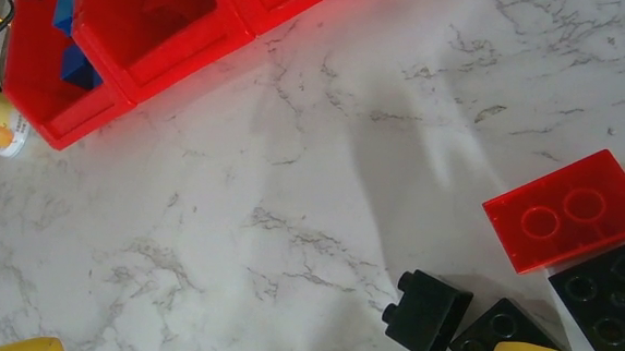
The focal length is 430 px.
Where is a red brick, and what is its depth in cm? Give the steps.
Pixel: (560, 225)
Edges: (547, 175), (583, 255)
Apparent span = sqrt((583 - 547)^2 + (255 - 175)^2) = 88 px
Physical span: about 3.3 cm
Distance = focal length * physical span / apparent span = 430 * 3.3 / 88 = 16.1 cm
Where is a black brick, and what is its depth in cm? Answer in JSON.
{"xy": [428, 312], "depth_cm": 17.6}
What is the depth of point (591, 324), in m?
0.152
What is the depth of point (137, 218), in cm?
35.4
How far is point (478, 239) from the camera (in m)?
0.199
